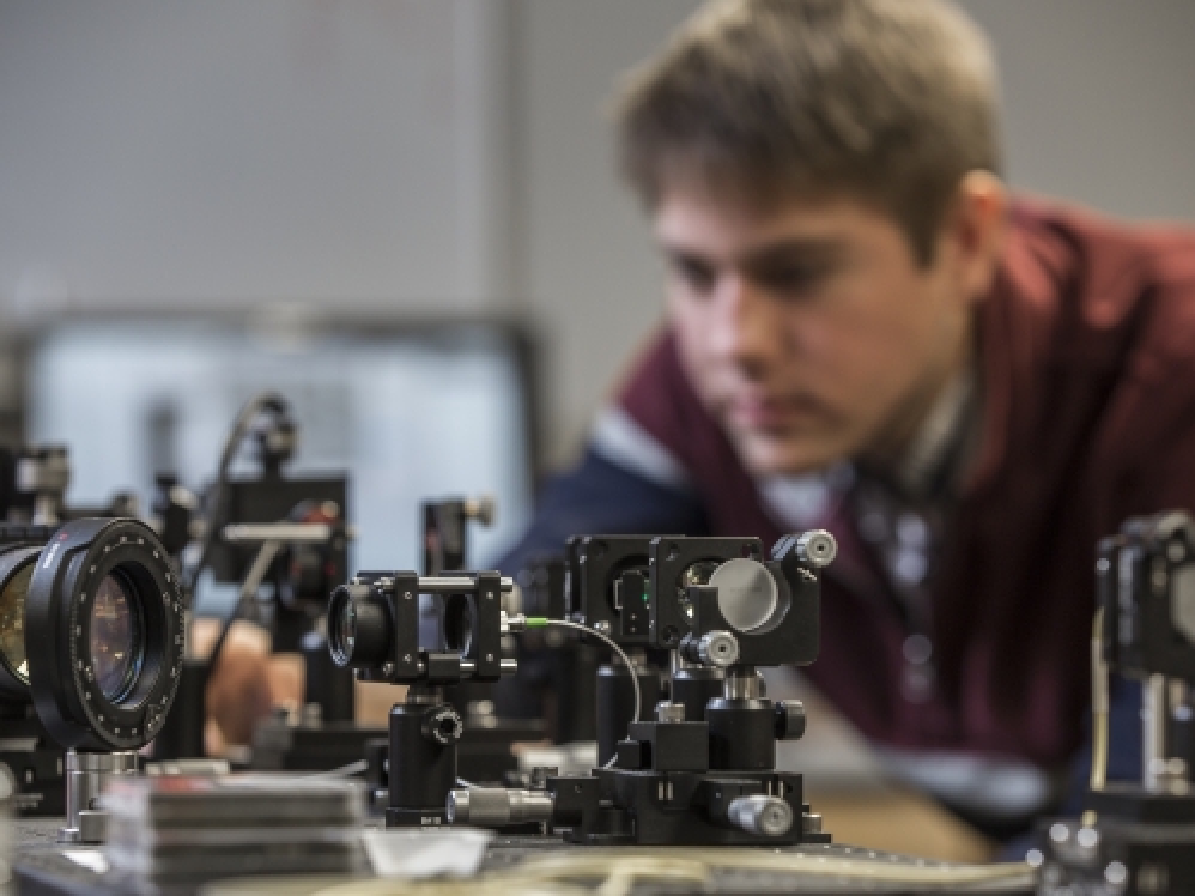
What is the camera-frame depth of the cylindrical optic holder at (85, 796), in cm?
111.0
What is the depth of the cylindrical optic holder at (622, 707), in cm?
117.2
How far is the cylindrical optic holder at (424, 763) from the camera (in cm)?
111.4
